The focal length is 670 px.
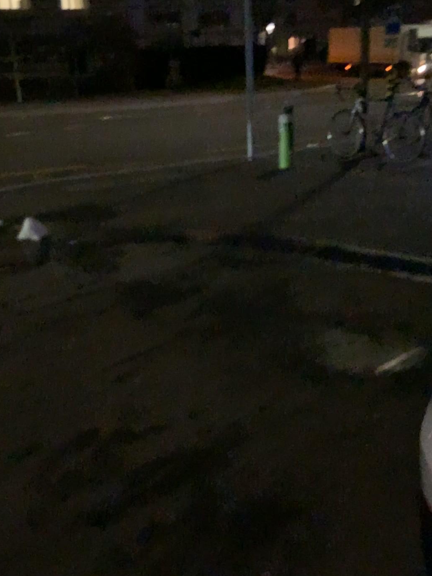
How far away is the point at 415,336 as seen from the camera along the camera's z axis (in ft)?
11.8

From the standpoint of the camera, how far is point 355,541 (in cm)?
209

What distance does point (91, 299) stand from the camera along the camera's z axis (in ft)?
13.6

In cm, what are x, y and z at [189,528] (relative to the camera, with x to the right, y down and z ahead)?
(-9, 77, 216)

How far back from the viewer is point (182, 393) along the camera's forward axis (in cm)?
301

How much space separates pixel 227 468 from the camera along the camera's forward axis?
8.10 feet

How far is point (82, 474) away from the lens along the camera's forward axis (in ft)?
7.98

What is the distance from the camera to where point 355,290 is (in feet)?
14.1

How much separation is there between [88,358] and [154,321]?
0.57m

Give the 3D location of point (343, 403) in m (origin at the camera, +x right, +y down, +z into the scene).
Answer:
(0.55, 0.50, 2.92)

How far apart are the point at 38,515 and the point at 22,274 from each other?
2636 mm

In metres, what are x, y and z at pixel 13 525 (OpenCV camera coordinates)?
(-0.65, 0.76, 2.17)

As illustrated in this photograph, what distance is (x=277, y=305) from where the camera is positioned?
13.2 feet

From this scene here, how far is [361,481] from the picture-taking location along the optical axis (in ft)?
7.81
